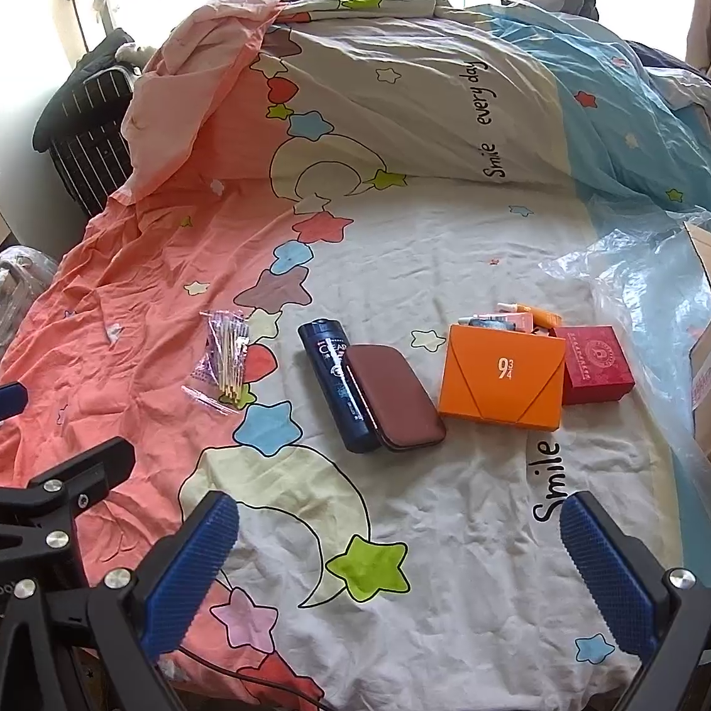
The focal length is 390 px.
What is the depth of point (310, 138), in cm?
48.7
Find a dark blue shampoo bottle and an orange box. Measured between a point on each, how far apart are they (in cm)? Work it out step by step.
Dark blue shampoo bottle: at (324, 340), depth ≈ 34.5 cm
Orange box: at (502, 377), depth ≈ 30.3 cm
Offset in the image plane ≈ 15.4 cm
Depth offset = 34.5 − 30.3 = 4.2 cm
Distance = √(offset in the image plane² + depth offset²) = √(15.4² + 4.2²) = 16.0 cm
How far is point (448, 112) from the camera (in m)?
0.44
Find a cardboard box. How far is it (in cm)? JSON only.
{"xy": [596, 371], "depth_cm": 31.3}
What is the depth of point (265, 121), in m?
0.46
